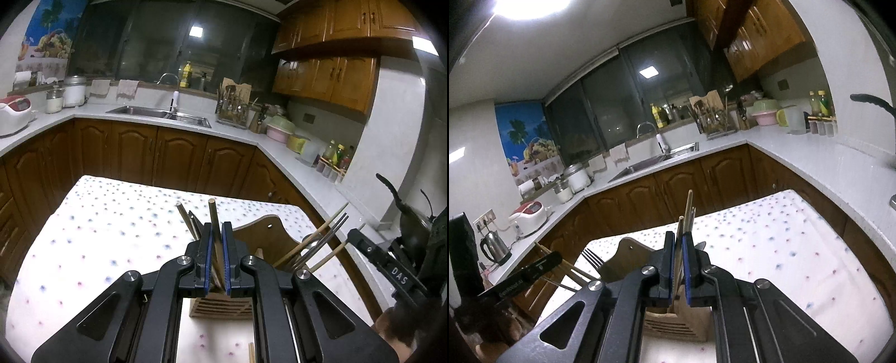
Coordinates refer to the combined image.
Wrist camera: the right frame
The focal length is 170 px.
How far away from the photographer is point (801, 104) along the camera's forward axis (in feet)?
2.94

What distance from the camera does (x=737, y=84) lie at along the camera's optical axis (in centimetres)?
146.6

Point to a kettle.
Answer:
(495, 247)

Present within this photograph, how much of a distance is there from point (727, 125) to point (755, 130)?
260 mm

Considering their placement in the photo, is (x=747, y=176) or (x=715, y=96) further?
(x=715, y=96)

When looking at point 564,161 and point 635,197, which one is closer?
point 635,197

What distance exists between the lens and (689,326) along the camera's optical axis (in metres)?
0.16

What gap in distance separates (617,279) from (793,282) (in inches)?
11.56

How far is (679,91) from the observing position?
62.80 inches

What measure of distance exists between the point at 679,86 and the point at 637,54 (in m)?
0.66

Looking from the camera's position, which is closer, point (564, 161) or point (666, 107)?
point (666, 107)

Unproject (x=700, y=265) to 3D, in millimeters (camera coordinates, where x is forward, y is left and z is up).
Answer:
(77, -12, -36)

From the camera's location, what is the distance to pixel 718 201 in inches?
50.09

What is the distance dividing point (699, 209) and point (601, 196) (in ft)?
2.71

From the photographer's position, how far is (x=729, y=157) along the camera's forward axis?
1.13 metres

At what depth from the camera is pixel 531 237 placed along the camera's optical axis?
33.46 inches

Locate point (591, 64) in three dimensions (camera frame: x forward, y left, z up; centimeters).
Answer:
(147.4, 102.8, 154.8)

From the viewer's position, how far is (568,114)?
179.5cm
